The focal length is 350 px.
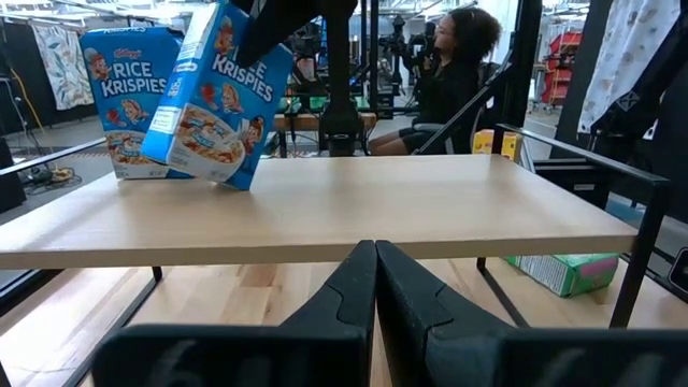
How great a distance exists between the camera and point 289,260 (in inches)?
7.76

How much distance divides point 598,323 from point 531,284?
70mm

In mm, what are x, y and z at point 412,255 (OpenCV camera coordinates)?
(37, 33, 196)

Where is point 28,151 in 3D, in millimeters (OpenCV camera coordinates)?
(-3152, -447, 3409)

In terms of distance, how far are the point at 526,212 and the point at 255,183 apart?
0.699 feet

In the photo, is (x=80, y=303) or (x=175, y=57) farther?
(x=80, y=303)

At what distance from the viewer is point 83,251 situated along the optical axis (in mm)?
196

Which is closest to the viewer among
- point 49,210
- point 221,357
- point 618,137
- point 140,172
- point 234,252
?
point 221,357

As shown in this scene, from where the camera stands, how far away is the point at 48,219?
23.1 cm

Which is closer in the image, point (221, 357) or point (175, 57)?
point (221, 357)

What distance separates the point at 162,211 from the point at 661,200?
311 millimetres

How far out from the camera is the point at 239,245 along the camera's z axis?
0.646 ft

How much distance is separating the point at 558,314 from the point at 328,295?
13.88 inches

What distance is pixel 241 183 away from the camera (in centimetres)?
28.4

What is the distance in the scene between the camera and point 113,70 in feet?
0.922

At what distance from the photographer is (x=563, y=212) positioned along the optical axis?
23.2cm

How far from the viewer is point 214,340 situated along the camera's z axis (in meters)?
0.034
